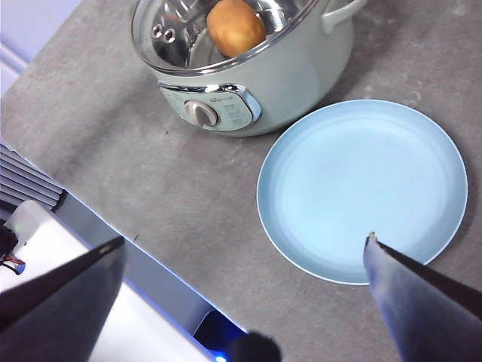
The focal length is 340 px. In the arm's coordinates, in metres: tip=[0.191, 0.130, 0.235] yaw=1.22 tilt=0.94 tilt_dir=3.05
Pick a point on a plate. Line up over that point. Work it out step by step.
Plate: pixel (361, 189)
Spot straight below the gripper: (324, 322)
Error right in the image: about 0.053 m
Error up in the image: about 0.126 m
Image right, in the arm's axes = (cos(yaw), sin(yaw)) = (cos(1.22), sin(1.22)) = (0.344, 0.939)
Image up, in the arm's axes = (-sin(yaw), cos(yaw)) = (-0.939, 0.344)
Move = error right * image right + error up * image up = 0.053 * (0.344, 0.939) + 0.126 * (-0.939, 0.344) = (-0.100, 0.093) m
Target = tip + move = (0.191, 0.130) + (-0.100, 0.093) = (0.091, 0.223) m
Distance to move = sqrt((-0.100)^2 + 0.093^2) = 0.137 m
Already lined up (within 0.02 m)? 0.137 >= 0.02, so no
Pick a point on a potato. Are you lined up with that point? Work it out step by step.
Potato: pixel (235, 26)
Spot straight below the gripper: (324, 322)
Error right in the image: about -0.054 m
Error up in the image: about 0.301 m
Image right, in the arm's axes = (cos(yaw), sin(yaw)) = (cos(1.22), sin(1.22)) = (0.344, 0.939)
Image up, in the arm's axes = (-sin(yaw), cos(yaw)) = (-0.939, 0.344)
Move = error right * image right + error up * image up = -0.054 * (0.344, 0.939) + 0.301 * (-0.939, 0.344) = (-0.301, 0.053) m
Target = tip + move = (0.191, 0.130) + (-0.301, 0.053) = (-0.110, 0.183) m
Distance to move = sqrt((-0.301)^2 + 0.053^2) = 0.306 m
Lined up (within 0.02 m)? 0.306 >= 0.02, so no
